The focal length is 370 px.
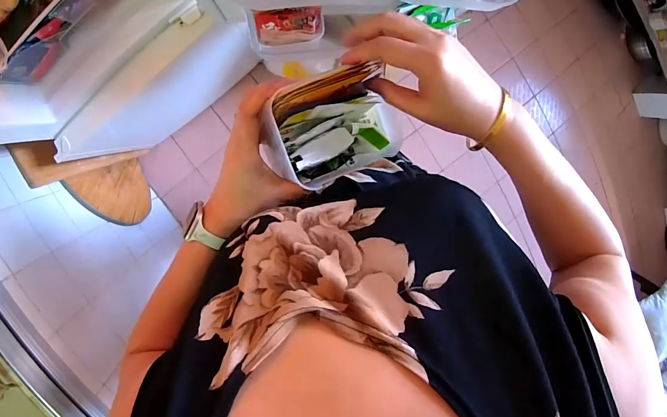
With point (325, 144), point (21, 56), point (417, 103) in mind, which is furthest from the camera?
point (21, 56)

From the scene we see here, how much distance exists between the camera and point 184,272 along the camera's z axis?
0.375 meters

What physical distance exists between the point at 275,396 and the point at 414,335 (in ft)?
0.303

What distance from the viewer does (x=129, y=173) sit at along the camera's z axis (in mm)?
1228

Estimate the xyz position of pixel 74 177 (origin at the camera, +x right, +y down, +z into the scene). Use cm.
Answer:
(-76.8, -9.9, 89.5)

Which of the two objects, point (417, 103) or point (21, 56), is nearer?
point (417, 103)

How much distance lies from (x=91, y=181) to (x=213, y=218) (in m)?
0.875

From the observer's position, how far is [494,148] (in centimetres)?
30.4

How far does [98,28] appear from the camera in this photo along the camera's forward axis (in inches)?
24.22

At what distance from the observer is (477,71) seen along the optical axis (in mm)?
286

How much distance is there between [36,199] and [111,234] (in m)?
0.271

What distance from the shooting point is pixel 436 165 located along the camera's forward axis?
148.7 cm

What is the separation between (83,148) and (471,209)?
3.052 feet

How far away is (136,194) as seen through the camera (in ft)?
3.910

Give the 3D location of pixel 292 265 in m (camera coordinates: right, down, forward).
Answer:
(-0.030, 0.043, 0.270)

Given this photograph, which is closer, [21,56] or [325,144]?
[325,144]

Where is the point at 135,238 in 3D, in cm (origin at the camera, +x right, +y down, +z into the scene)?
(-62.9, 9.7, 104.8)

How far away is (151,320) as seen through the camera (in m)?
0.368

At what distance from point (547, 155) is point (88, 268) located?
0.969 meters

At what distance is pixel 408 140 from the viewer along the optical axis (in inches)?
58.07

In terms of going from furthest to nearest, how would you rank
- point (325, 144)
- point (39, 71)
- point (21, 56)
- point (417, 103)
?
point (39, 71)
point (21, 56)
point (325, 144)
point (417, 103)

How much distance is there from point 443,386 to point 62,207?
39.19 inches
